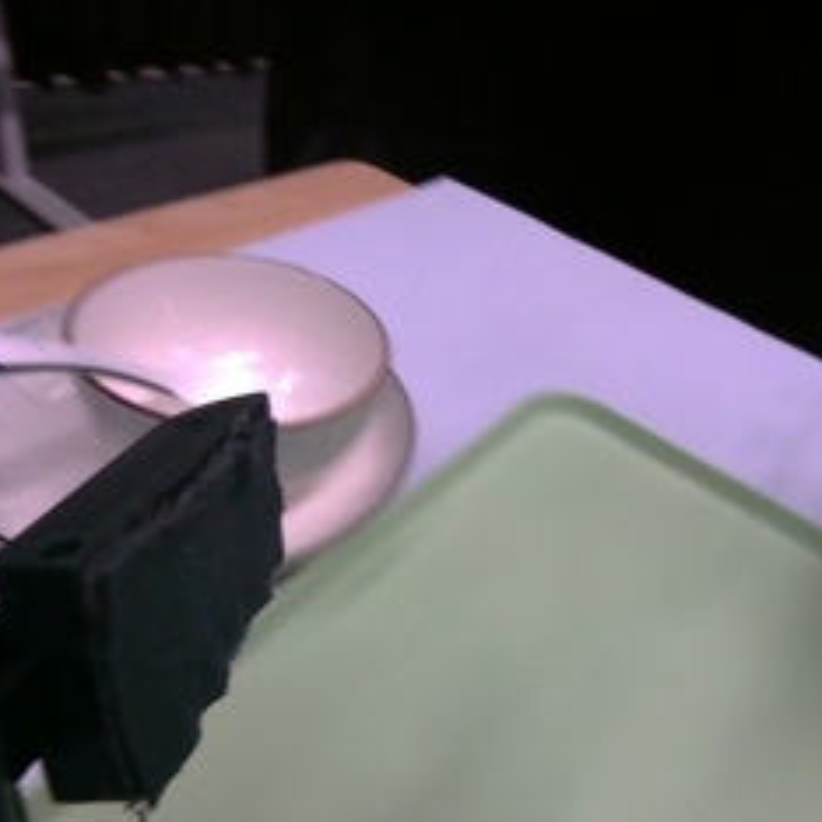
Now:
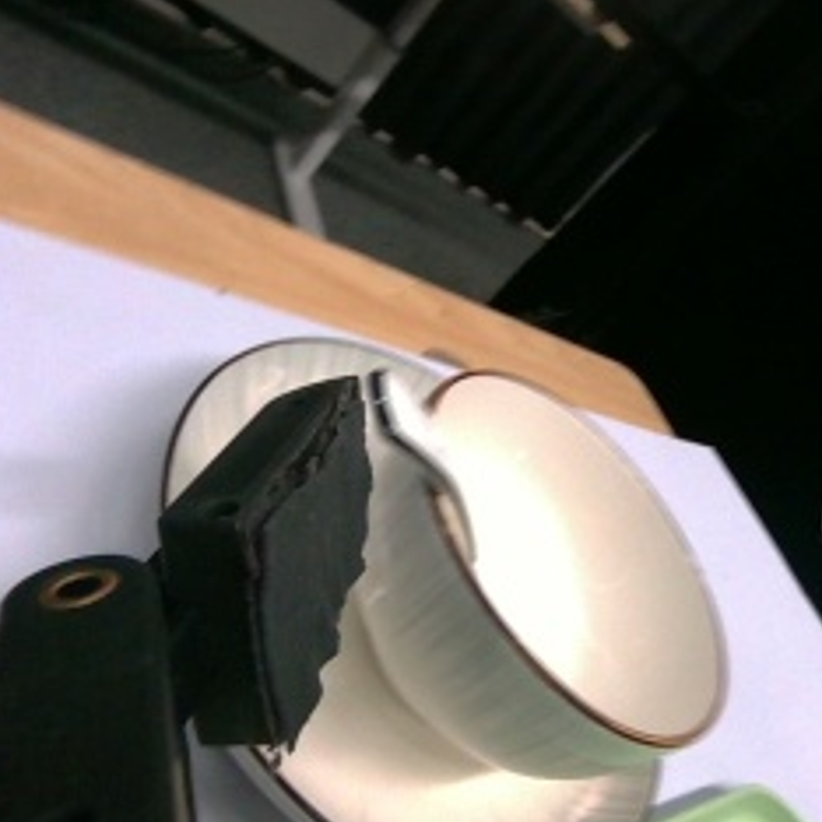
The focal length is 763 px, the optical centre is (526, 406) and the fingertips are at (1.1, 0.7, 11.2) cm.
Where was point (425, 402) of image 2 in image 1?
[60, 333]
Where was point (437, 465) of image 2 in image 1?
[78, 364]
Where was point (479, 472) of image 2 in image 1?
[140, 340]
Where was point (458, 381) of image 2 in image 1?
[86, 292]
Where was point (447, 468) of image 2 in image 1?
[93, 360]
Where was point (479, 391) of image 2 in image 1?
[116, 292]
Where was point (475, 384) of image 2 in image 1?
[105, 285]
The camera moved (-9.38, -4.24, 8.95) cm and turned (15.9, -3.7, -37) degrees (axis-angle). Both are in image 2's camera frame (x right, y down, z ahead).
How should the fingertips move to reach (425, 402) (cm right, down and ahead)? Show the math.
In image 1: (60, 333)
Lens distortion: small
Without the rotation = (60, 333) rotated by (-15.9, 3.7, 37) degrees = (201, 296)
Parallax in x = 201 − 425 = -224 px
Pixels from centre = 201 − 526 = -325 px
Depth = (focal length × move right − pixels from centre × move ahead) ÷ parallax = (763 × (-9.38) − (-325) × 8.95) ÷ (-224) = (-7156.94 − (-2908.75)) ÷ (-224) = -4248.19 ÷ (-224) = 19.0 cm
Right of the camera = (x − centre x) × depth ÷ focal length = (425 − 526) × 19.0 ÷ 763 = -2.5 cm
Down from the camera = (y − centre y) × depth ÷ focal length = (402 − 406) × 19.0 ÷ 763 = -0.1 cm
Offset = (right, down, depth) − fingertips = (-2.5, -0.1, 19.0) − (1.1, 0.7, 11.2) = (-3.6, -0.8, 7.8) cm
Between the fingers? no
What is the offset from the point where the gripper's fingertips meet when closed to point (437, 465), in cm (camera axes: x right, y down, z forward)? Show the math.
In image 1: (78, 364)
Lens distortion: small
Without the rotation = (78, 364) rotated by (-15.9, 3.7, 37) degrees = (193, 326)
Parallax in x = 193 − 437 = -244 px
Pixels from centre = 193 − 526 = -333 px
Depth = (focal length × move right − pixels from centre × move ahead) ÷ parallax = (763 × (-9.38) − (-333) × 8.95) ÷ (-244) = (-7156.94 − (-2980.35)) ÷ (-244) = -4176.59 ÷ (-244) = 17.1 cm
Right of the camera = (x − centre x) × depth ÷ focal length = (437 − 526) × 17.1 ÷ 763 = -2.0 cm
Down from the camera = (y − centre y) × depth ÷ focal length = (465 − 406) × 17.1 ÷ 763 = 1.3 cm
Offset = (right, down, depth) − fingertips = (-2.0, 1.3, 17.1) − (1.1, 0.7, 11.2) = (-3.1, 0.6, 5.9) cm
Between the fingers? no
